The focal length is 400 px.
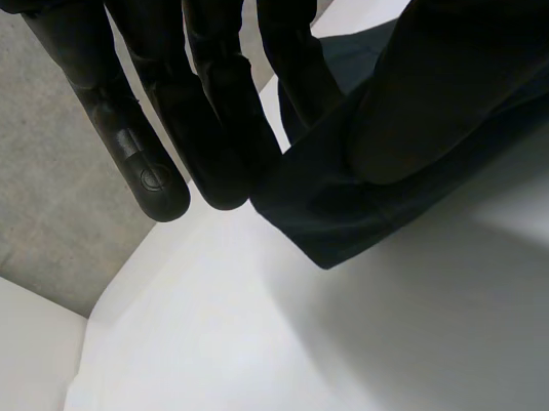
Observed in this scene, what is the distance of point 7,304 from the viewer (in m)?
0.530

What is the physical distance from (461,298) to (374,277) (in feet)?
0.155

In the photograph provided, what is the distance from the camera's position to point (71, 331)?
0.557 meters

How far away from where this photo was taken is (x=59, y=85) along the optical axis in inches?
20.52

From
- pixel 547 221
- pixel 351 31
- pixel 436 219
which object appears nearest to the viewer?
pixel 547 221

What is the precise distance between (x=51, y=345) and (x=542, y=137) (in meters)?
0.566

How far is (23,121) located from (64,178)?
0.088 meters

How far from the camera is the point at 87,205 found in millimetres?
575

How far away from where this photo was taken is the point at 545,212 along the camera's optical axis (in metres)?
0.153

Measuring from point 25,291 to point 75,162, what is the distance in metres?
0.200

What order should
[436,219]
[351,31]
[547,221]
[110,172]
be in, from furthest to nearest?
[110,172]
[351,31]
[436,219]
[547,221]

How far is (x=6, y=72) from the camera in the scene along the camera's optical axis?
499 mm

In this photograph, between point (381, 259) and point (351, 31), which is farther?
point (351, 31)

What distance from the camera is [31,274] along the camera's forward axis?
577 mm

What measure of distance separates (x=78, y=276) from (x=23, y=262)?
76 millimetres

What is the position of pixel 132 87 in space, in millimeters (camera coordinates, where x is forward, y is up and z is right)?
(548, 161, -193)

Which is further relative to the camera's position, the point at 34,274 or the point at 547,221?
the point at 34,274

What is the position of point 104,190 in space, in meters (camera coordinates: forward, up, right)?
(0.577, 0.022, -0.245)

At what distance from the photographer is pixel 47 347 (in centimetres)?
50.3

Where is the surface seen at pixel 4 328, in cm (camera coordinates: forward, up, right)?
(48.8, -15.2, -33.3)

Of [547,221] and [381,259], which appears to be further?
[381,259]

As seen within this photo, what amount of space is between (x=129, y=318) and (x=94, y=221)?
20.1cm

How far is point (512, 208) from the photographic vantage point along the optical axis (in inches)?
6.48
